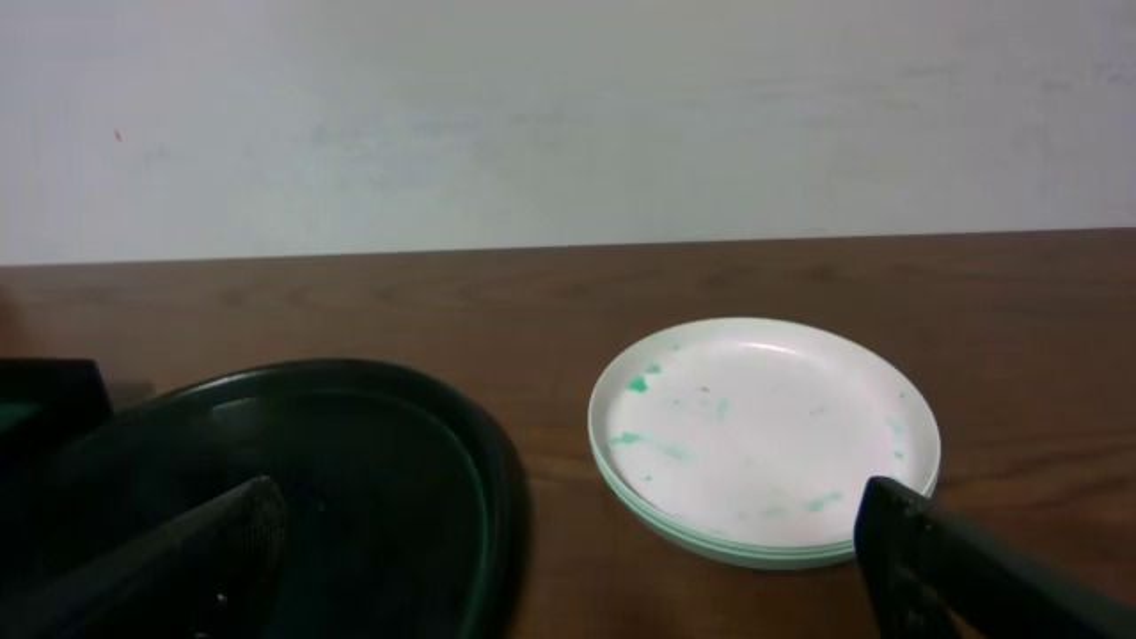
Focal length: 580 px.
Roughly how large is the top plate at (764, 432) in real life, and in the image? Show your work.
Real size ≈ 17.8 cm
Edge pixels: (590, 443), (941, 443)
Size in pixels = 941 - 590 = 351 px
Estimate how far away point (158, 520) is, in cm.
33.8
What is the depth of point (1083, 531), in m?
0.262
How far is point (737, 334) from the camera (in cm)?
39.2
